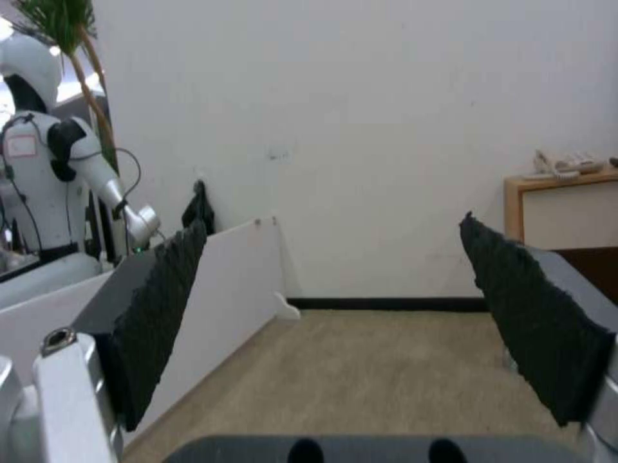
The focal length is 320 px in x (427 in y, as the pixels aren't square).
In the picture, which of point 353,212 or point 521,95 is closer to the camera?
point 521,95

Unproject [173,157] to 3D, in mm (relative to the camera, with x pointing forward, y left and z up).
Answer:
(1999, 872, 360)

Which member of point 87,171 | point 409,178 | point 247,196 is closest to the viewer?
point 87,171

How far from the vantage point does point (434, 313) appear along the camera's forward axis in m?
1.416

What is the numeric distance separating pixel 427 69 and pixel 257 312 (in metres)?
1.134

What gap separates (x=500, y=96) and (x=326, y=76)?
76.1cm

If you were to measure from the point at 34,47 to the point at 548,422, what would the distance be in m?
1.931

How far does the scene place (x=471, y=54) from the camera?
4.176 feet

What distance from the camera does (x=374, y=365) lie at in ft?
3.784

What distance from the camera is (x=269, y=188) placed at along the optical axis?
173.8cm

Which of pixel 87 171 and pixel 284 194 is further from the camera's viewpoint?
pixel 284 194

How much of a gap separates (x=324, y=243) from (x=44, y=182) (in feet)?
3.832

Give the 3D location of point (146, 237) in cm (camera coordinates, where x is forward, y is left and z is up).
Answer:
(116.6, 61.0, -1.5)

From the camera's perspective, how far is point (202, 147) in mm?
1898

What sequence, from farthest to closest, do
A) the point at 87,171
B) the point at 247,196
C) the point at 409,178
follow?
the point at 247,196 > the point at 409,178 > the point at 87,171

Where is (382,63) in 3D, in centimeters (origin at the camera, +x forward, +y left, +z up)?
(142.3, -32.9, 57.7)

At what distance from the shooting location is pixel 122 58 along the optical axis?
207.4cm

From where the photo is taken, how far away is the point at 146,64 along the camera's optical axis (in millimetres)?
1998

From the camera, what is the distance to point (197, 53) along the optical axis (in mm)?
1831

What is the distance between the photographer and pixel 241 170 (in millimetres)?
1801

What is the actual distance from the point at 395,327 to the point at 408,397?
0.408 metres

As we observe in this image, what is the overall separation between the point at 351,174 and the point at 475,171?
54.3cm

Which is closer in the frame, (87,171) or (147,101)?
(87,171)
